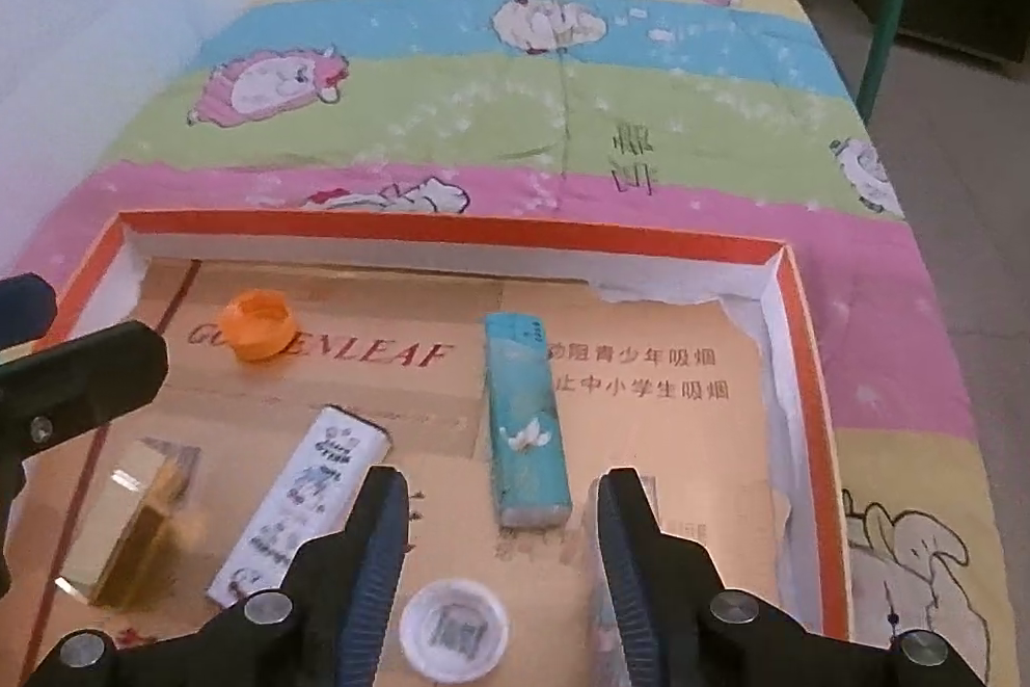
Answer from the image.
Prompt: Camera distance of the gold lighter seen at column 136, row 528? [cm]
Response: The gold lighter seen at column 136, row 528 sits about 18 centimetres away.

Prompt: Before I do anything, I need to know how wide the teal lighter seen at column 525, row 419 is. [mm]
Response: 23 millimetres or so.

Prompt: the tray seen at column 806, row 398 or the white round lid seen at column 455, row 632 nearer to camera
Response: Looks like the white round lid.

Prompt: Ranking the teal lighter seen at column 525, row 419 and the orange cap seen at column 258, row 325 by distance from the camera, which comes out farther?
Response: That would be the orange cap.

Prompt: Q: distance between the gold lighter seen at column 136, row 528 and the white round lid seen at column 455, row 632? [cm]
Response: About 11 centimetres apart.

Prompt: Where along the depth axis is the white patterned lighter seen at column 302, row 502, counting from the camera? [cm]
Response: Approximately 19 centimetres.

